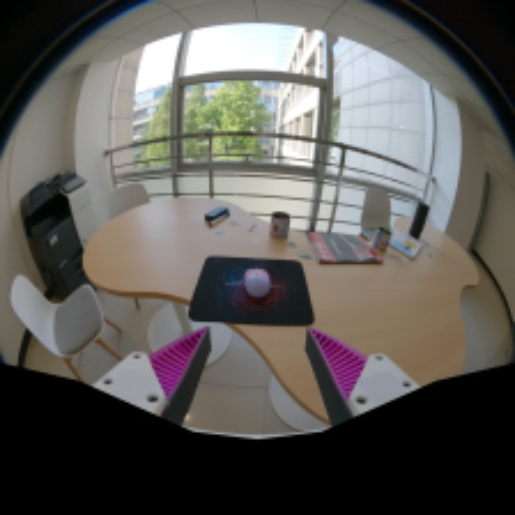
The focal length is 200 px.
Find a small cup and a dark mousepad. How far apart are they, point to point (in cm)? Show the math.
Small cup: pixel (279, 226), depth: about 72.1 cm
Dark mousepad: pixel (221, 293), depth: about 50.2 cm
Gap across the image: about 26.4 cm
Depth gap = 72.1 - 50.2 = 21.9 cm
Distance = sqrt(gap across the image^2 + depth gap^2) = sqrt(26.4^2 + 21.9^2) = 34.3 cm
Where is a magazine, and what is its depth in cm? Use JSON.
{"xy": [329, 247], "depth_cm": 71.4}
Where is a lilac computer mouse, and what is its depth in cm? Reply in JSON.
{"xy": [256, 281], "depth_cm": 49.0}
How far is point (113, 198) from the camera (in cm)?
118.6
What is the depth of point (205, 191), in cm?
200.6
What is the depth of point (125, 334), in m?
1.094
